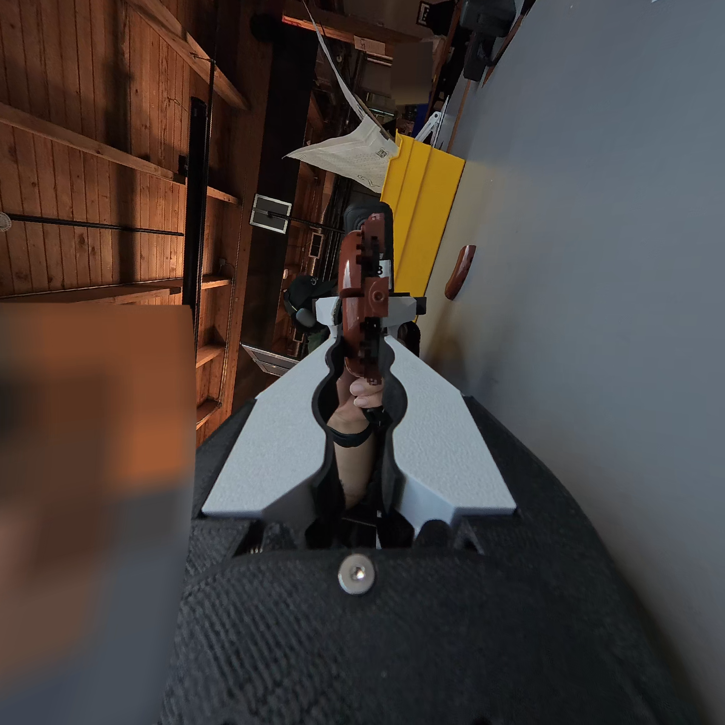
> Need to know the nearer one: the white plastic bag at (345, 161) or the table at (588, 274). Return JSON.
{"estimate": "table"}
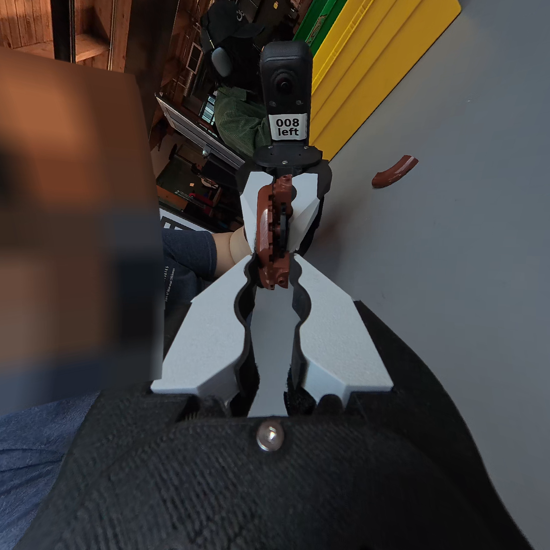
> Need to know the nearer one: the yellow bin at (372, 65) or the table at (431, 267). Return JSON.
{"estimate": "table"}
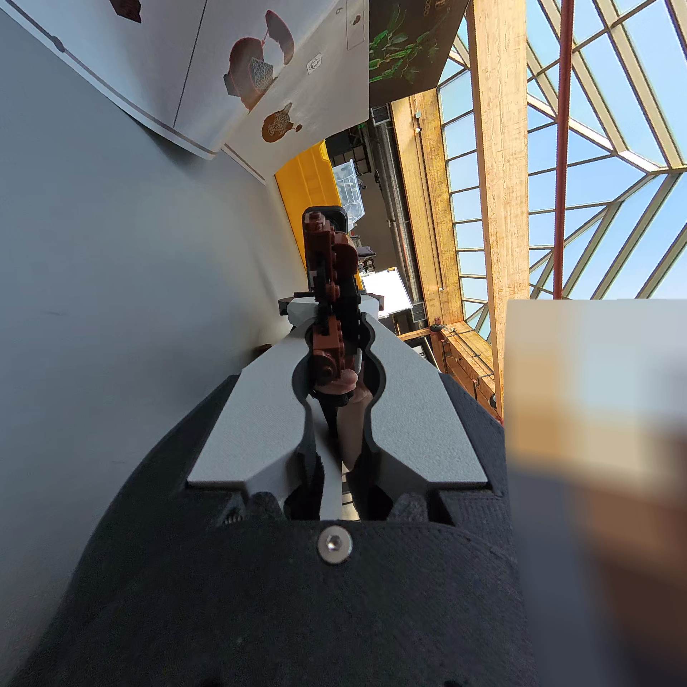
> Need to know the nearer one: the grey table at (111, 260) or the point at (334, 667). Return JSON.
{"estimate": "point at (334, 667)"}
